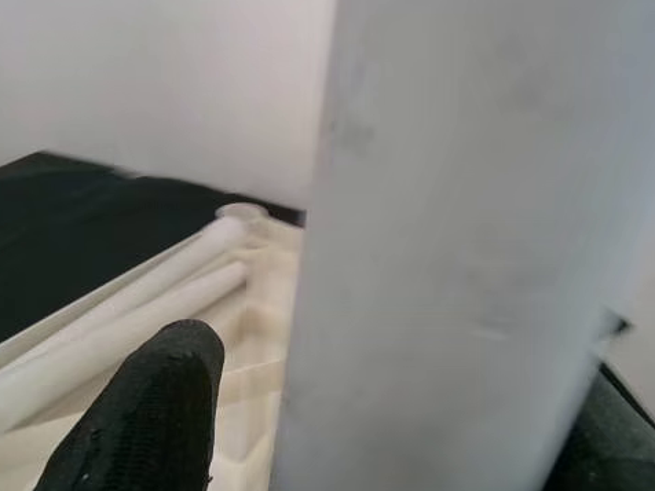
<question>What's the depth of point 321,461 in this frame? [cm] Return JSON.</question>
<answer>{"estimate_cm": 6.2}</answer>
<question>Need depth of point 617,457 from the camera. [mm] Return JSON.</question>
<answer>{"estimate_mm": 62}</answer>
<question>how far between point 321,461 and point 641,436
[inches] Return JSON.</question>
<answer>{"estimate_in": 1.5}</answer>
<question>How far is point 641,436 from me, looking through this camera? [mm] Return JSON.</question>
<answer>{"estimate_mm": 65}</answer>
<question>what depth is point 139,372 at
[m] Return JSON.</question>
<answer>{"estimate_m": 0.077}</answer>
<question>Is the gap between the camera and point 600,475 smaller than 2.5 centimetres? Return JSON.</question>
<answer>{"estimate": false}</answer>
